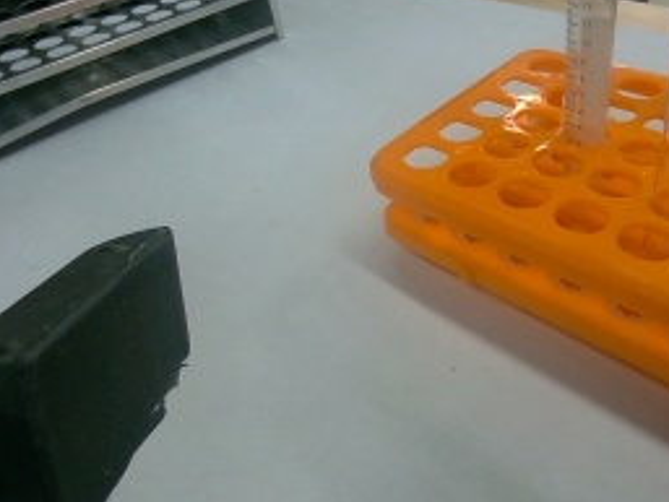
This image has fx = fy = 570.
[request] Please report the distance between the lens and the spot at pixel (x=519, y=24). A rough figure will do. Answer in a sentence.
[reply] The scene depth at the spot at pixel (x=519, y=24) is 415 mm.
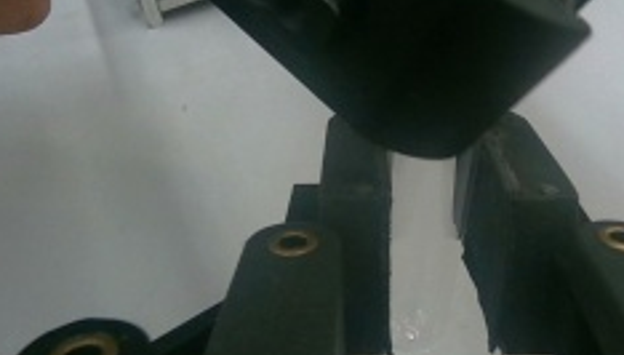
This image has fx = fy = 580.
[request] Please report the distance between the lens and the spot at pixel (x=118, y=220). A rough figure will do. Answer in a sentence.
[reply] The scene depth at the spot at pixel (x=118, y=220) is 210 mm.
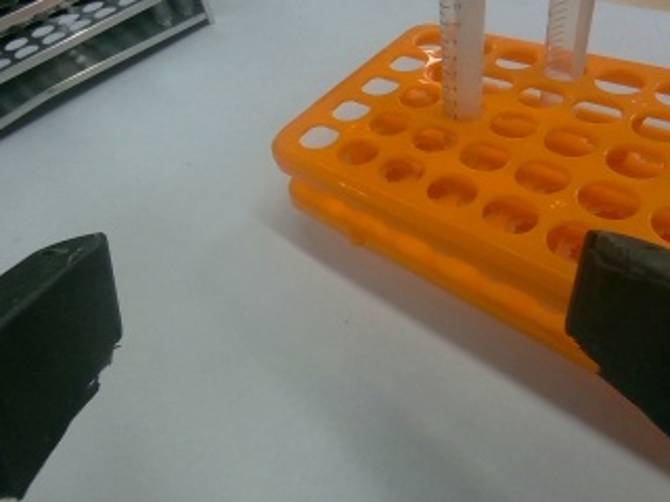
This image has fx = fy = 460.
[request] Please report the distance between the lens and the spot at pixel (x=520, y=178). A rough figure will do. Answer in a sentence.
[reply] The scene depth at the spot at pixel (x=520, y=178) is 171 mm.
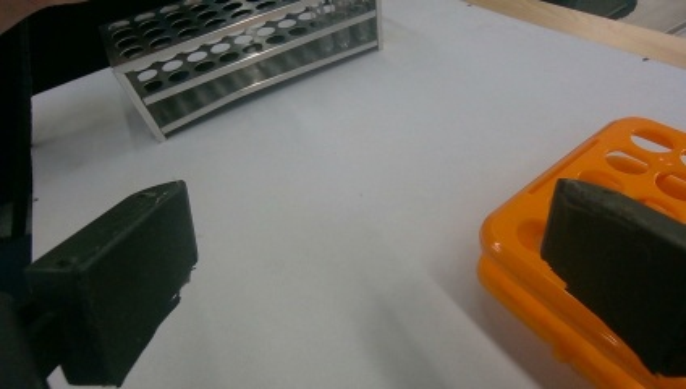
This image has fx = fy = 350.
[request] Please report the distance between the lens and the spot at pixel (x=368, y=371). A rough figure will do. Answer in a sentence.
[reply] The scene depth at the spot at pixel (x=368, y=371) is 166 mm.
